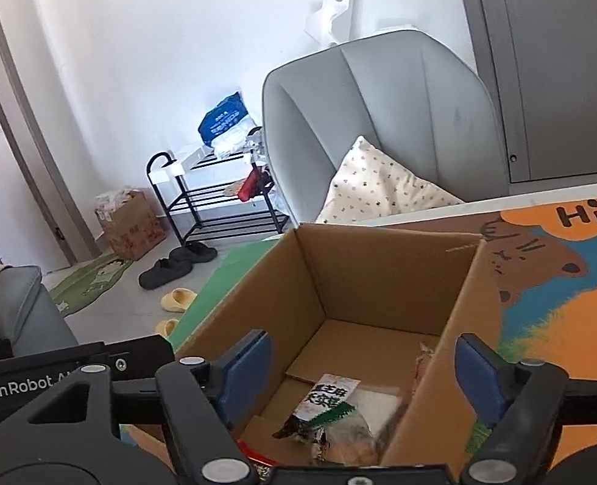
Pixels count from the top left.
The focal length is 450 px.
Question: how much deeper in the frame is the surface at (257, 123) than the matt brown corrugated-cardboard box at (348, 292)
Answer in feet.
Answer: 5.6 ft

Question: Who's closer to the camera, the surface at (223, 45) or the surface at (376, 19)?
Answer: the surface at (376, 19)

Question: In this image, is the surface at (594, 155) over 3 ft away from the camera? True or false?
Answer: true

